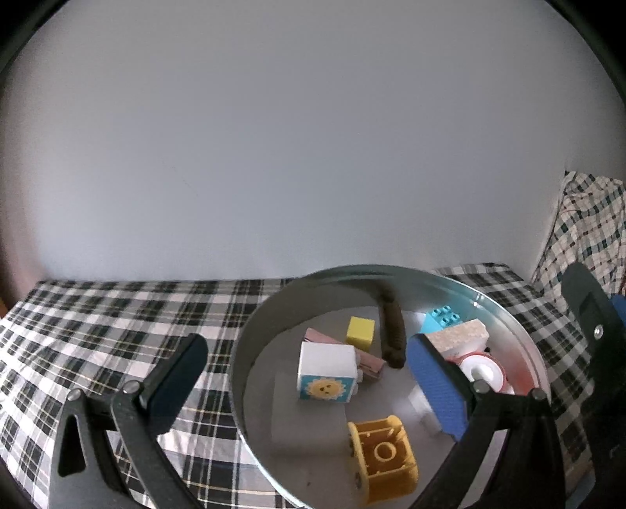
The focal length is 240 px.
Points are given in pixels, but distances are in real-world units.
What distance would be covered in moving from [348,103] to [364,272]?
23.0 centimetres

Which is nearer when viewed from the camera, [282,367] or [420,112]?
[282,367]

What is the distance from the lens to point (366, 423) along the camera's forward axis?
0.436 feet

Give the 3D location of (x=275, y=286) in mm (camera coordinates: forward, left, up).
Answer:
(359, 45, -26)

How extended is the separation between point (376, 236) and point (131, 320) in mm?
386

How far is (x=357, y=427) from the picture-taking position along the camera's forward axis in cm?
13.0

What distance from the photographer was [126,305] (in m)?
0.290

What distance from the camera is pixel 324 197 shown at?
329 mm

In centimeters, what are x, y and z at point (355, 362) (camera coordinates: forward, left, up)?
(15.1, -3.4, -6.3)

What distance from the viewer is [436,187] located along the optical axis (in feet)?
1.091

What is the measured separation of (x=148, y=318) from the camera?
0.894ft

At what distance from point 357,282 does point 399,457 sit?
0.199 meters

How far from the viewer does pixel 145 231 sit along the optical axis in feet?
1.059

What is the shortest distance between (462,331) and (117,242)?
19.88 inches

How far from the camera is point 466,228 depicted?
37.1 cm

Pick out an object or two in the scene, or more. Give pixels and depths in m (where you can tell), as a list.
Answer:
- checked cloth [98, 333]
- brown comb [393, 329]: 0.233 m
- cork-topped box [458, 333]: 0.185 m
- white sun block [327, 376]: 0.141 m
- orange brick [384, 458]: 0.099 m
- teal brick [440, 318]: 0.214 m

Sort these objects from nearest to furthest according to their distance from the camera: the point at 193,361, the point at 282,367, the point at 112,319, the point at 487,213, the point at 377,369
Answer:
the point at 193,361 → the point at 377,369 → the point at 282,367 → the point at 112,319 → the point at 487,213

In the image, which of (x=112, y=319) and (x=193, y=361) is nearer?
(x=193, y=361)
